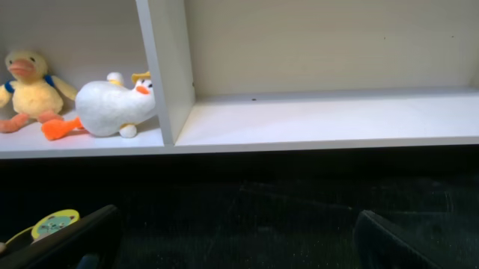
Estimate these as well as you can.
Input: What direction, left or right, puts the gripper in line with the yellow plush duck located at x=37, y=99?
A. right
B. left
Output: B. left
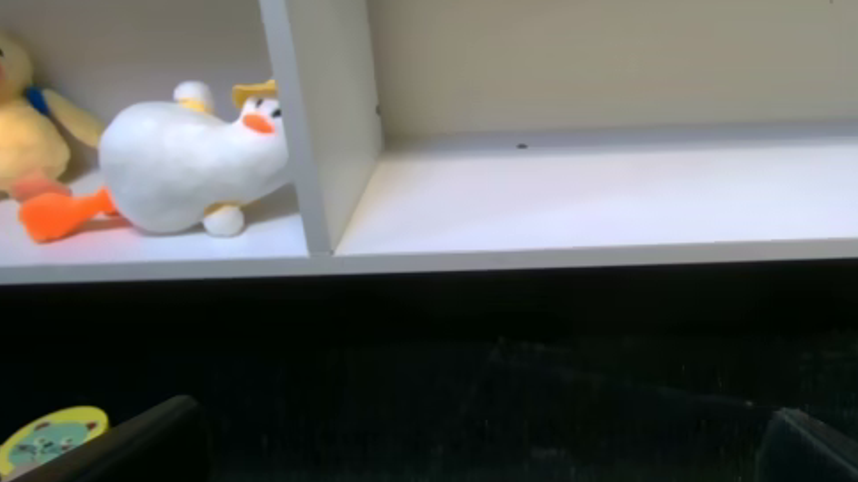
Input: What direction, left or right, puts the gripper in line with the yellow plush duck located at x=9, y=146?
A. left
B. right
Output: A. left
